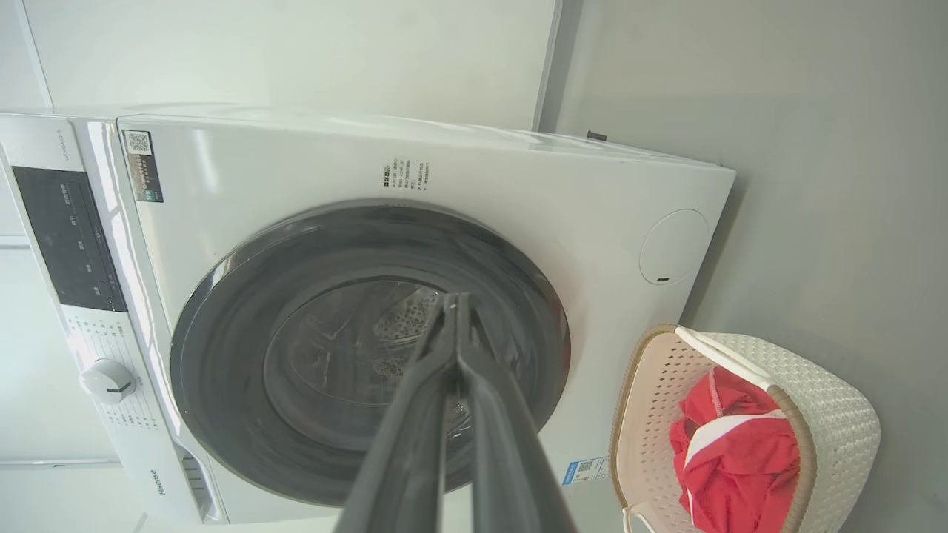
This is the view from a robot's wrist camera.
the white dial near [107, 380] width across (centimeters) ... 5.6
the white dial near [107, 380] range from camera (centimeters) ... 44.1
